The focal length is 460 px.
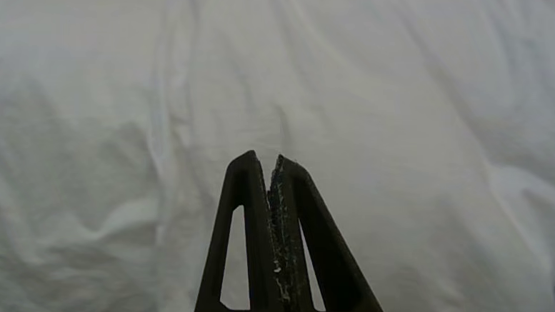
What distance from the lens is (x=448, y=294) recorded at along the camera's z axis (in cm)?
36.4

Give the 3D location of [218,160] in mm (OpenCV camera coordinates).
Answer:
(-50, 4, 381)

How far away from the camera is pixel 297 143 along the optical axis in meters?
0.37

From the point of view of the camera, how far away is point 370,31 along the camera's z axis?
0.41m

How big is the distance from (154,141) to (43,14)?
0.20 m

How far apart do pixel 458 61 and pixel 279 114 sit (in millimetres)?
151

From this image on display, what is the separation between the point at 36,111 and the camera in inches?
16.37

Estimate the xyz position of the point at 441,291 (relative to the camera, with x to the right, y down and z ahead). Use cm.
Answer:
(12.7, 10.6, 36.4)

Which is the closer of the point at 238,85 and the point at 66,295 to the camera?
the point at 238,85

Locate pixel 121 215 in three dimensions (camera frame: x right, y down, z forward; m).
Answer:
(-0.146, 0.055, 0.419)

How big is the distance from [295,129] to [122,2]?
25.9 cm

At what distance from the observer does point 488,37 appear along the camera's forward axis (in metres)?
0.40

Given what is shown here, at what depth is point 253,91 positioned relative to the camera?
1.278ft

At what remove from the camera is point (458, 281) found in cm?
36.2

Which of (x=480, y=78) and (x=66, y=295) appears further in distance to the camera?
(x=66, y=295)

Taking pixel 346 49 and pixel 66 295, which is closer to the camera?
pixel 346 49

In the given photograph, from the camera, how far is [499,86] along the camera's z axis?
385mm

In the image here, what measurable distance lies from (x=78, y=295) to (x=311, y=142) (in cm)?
28.5

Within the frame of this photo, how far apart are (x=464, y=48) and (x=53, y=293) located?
448 mm

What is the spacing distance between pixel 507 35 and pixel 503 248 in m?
0.17

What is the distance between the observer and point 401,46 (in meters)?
0.40
